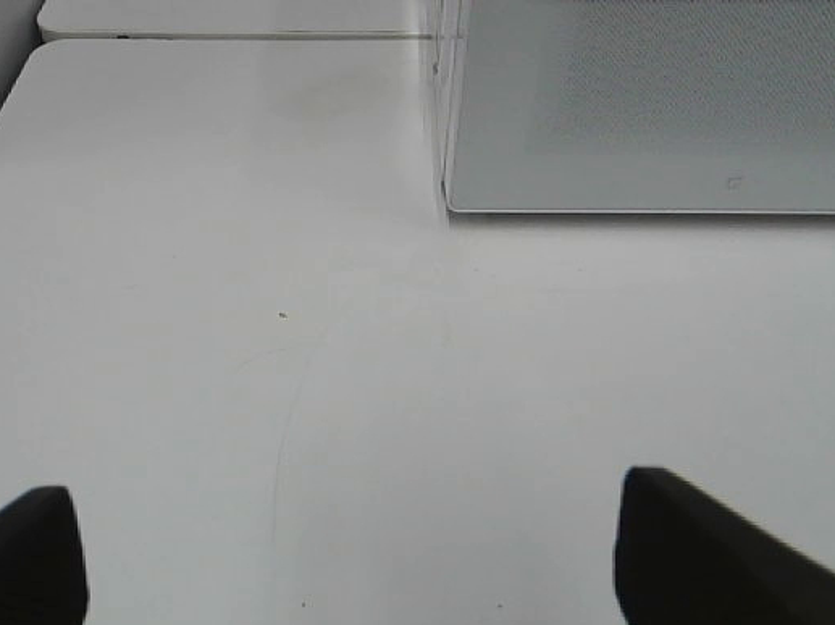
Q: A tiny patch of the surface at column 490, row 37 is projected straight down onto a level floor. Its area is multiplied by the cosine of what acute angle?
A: Roughly 90 deg.
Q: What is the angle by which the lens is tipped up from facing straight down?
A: Roughly 43 deg.
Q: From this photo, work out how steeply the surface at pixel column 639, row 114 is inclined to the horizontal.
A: Roughly 89 deg.
